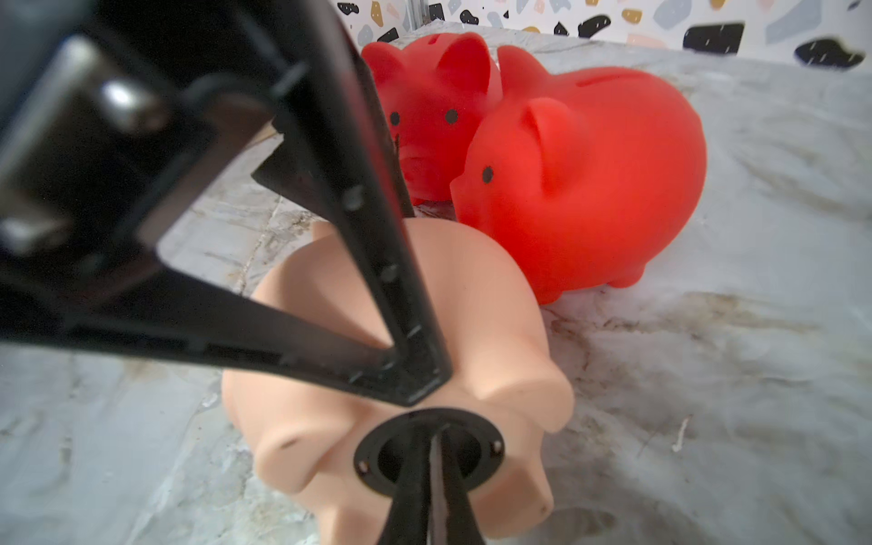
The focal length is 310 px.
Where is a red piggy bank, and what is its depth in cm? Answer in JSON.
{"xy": [579, 182], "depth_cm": 11.9}
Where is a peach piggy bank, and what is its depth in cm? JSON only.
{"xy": [307, 426], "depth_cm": 6.9}
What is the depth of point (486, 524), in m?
0.099
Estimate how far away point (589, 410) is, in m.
0.147
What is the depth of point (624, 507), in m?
0.124
